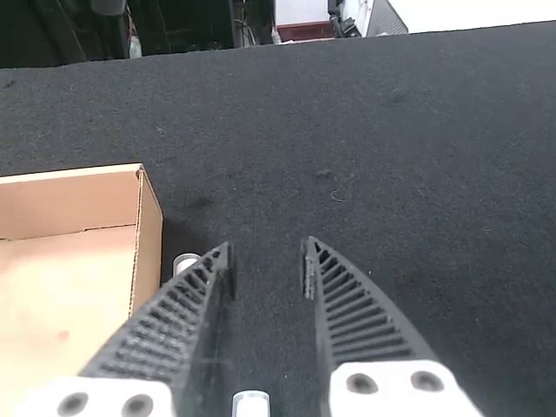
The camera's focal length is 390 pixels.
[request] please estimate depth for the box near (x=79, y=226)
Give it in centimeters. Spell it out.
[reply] Twenty-six centimetres.
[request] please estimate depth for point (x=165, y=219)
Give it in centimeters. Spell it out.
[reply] Twenty-seven centimetres.
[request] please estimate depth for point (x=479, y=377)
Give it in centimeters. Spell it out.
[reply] Twenty centimetres.
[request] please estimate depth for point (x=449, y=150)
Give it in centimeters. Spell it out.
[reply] Thirty centimetres.
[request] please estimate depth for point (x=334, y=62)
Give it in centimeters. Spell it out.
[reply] Thirty-seven centimetres.
